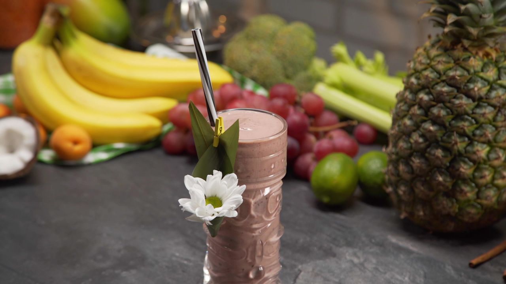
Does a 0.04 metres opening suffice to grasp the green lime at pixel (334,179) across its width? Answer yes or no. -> no
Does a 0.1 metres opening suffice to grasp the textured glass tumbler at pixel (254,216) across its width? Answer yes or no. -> yes
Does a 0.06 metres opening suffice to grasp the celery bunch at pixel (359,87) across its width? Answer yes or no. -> no
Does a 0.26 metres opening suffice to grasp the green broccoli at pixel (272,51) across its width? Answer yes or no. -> yes
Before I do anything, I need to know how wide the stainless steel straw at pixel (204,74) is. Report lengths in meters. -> 0.006
